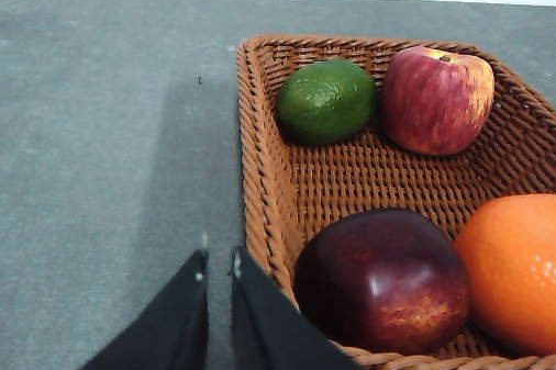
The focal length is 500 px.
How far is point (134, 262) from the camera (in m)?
0.277
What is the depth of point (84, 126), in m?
0.394
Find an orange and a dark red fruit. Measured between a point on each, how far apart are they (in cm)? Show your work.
Orange: pixel (519, 269), depth ≈ 20.1 cm
Dark red fruit: pixel (386, 281), depth ≈ 18.8 cm
Difference across the image ≈ 5.7 cm
Depth difference = 20.1 − 18.8 = 1.3 cm
Distance = √(difference across the image² + depth difference²) = √(5.7² + 1.3²) = 5.8 cm
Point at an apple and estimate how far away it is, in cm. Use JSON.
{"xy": [436, 98], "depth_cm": 31.8}
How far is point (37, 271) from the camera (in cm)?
26.9
